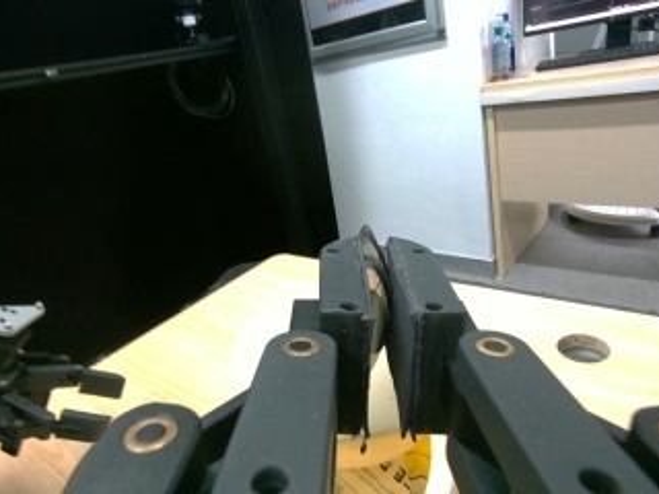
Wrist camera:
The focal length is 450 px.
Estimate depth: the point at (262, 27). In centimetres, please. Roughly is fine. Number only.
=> 161
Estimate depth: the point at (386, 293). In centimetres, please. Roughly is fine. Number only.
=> 10
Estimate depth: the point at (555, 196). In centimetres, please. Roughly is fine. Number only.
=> 148
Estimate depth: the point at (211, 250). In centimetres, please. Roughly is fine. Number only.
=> 178
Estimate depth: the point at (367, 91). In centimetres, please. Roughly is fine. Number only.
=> 171
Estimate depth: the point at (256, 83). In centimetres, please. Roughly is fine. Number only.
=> 166
